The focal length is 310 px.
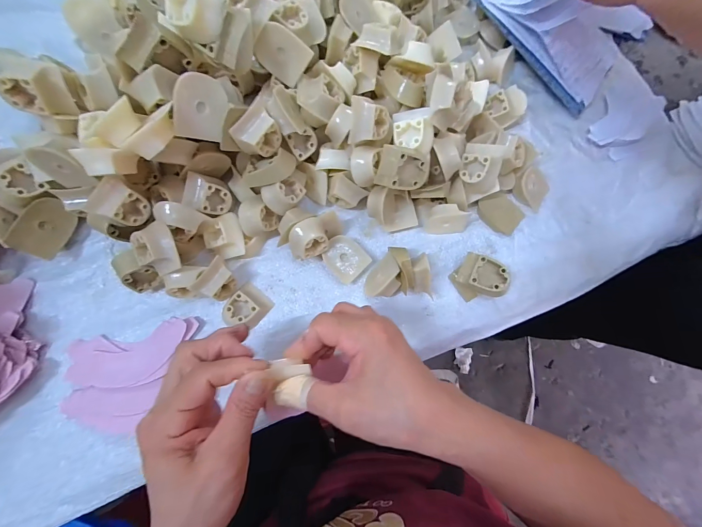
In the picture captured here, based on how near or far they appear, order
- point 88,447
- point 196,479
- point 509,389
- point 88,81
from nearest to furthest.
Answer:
point 196,479 → point 88,81 → point 88,447 → point 509,389

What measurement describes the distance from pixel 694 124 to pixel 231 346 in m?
0.655

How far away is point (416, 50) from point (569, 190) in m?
0.272

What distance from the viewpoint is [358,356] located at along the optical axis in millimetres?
200

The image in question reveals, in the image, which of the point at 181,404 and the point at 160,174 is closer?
the point at 181,404

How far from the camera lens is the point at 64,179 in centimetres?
28.9

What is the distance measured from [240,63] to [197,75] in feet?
0.143

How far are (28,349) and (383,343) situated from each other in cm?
35.2

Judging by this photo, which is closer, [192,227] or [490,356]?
[192,227]

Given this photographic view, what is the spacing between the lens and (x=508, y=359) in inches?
41.25

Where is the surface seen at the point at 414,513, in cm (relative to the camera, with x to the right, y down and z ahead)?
(4.8, 19.1, 23.6)

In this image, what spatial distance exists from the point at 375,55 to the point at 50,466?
0.508 m

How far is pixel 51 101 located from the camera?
260 mm

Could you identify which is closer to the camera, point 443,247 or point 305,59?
point 305,59

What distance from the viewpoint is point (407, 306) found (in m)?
0.353

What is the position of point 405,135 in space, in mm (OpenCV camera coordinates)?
(57, -133, 320)

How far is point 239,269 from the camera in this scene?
34.9 cm

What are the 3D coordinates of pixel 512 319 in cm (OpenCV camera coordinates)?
(19.5, 6.8, 37.2)

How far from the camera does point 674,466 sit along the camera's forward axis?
1.059 meters

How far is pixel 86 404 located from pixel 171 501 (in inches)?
7.89

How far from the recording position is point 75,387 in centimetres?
30.3

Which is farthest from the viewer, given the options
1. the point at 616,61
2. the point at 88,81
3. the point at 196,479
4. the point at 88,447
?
the point at 616,61

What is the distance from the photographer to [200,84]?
24.9 cm
